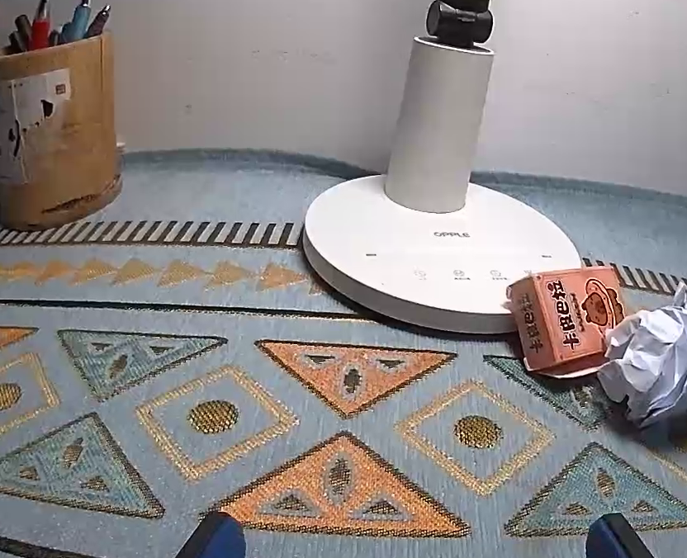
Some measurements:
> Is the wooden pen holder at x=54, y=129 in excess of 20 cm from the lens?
yep
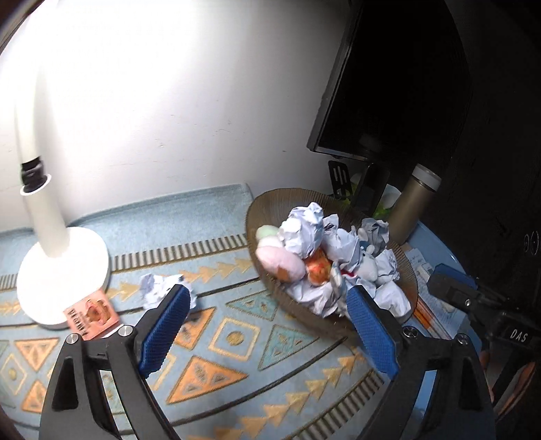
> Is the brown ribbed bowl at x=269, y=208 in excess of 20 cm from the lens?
yep
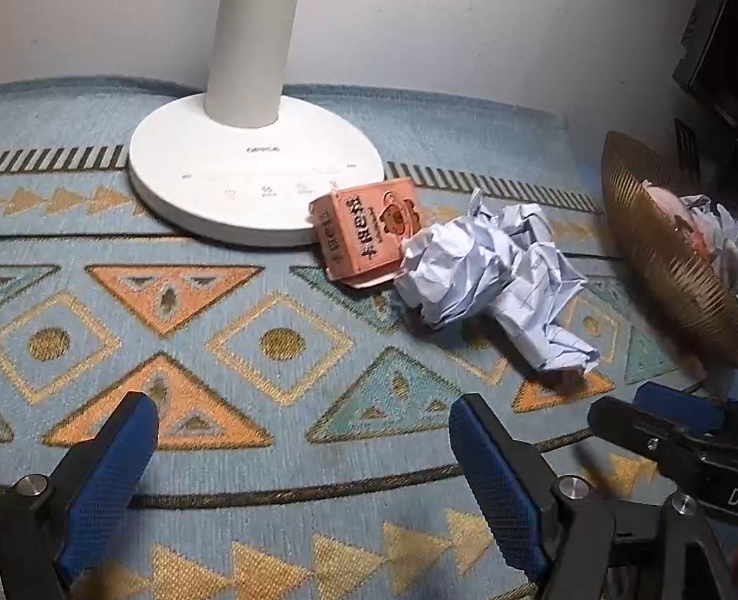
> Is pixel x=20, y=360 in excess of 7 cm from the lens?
yep
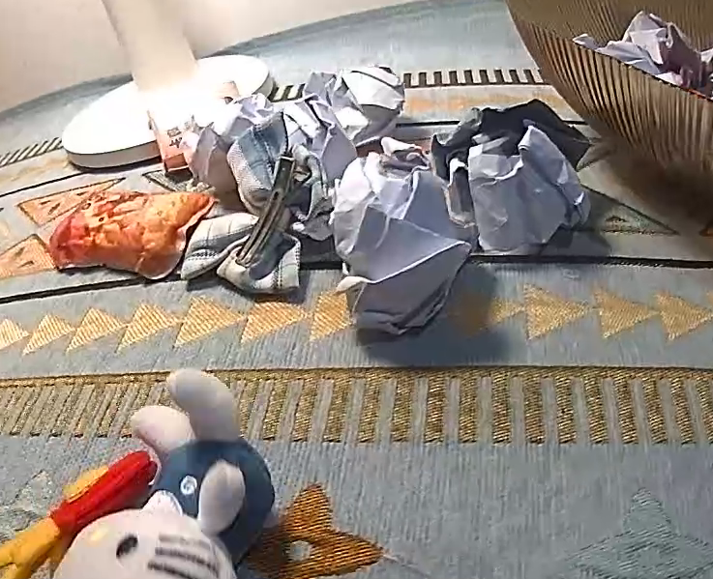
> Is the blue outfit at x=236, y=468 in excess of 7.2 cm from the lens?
yep
